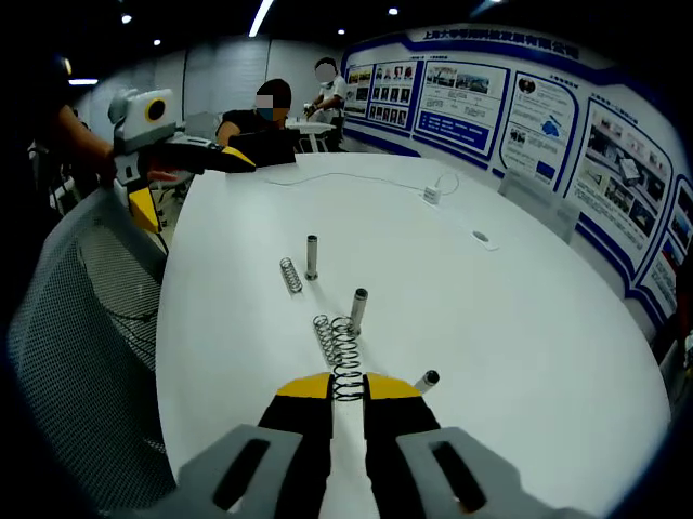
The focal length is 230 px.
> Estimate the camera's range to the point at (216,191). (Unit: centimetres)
46.7
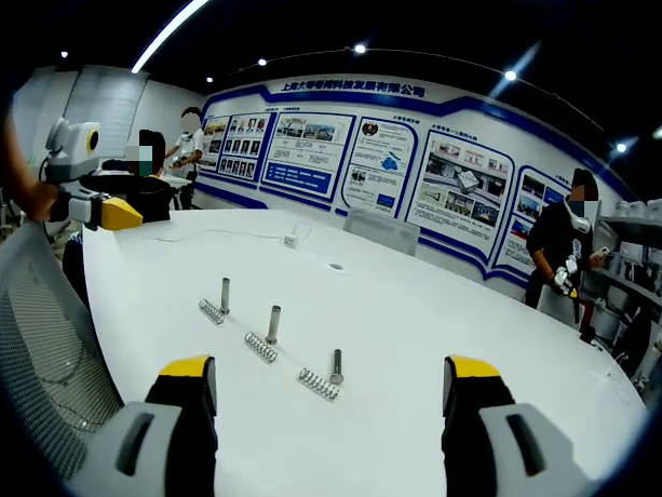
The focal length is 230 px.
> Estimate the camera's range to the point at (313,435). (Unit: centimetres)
16.5
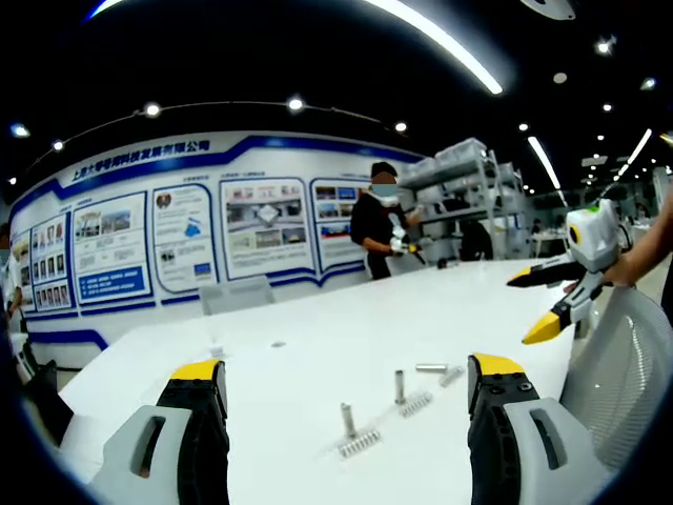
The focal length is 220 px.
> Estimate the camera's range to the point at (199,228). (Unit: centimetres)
185.9
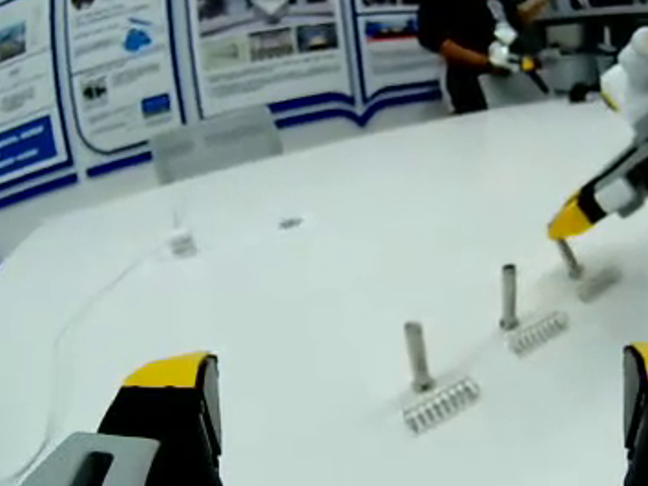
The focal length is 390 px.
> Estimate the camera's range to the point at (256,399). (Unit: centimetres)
28.4
